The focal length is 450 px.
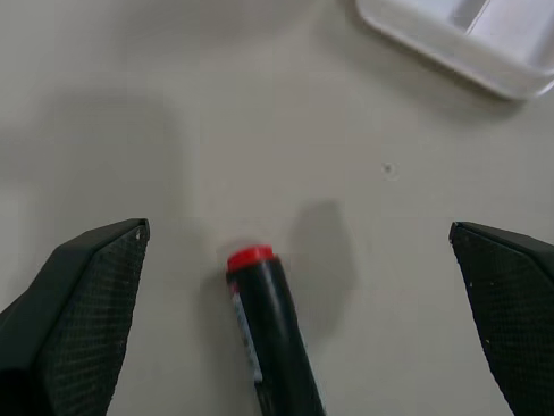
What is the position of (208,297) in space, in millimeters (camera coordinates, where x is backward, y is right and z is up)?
(-155, -24, -31)

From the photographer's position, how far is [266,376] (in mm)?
135

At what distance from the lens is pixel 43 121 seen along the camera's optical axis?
176mm

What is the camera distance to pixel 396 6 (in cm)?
18.3

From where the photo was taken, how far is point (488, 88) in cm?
18.3

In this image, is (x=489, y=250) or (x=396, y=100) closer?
(x=489, y=250)

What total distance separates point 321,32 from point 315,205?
0.261 ft

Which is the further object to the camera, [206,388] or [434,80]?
[434,80]

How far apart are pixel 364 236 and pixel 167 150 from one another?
0.082m

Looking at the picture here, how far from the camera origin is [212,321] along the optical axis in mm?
153

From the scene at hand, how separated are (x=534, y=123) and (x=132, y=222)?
0.158 m

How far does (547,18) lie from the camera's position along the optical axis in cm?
18.9

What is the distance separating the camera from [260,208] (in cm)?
16.7

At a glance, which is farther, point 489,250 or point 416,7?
point 416,7

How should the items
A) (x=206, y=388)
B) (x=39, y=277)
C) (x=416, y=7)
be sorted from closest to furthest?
(x=39, y=277), (x=206, y=388), (x=416, y=7)

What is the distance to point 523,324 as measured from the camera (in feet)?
0.252

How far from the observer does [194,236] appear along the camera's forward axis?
163 millimetres

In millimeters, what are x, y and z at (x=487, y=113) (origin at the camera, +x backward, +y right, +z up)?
(-179, 84, 38)

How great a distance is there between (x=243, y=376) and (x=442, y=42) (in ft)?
0.491

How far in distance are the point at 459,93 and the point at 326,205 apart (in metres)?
0.074

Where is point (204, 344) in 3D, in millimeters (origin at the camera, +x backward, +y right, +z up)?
(-150, -24, -45)

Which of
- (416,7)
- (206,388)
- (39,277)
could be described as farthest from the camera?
(416,7)

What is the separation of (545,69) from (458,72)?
3.2 centimetres
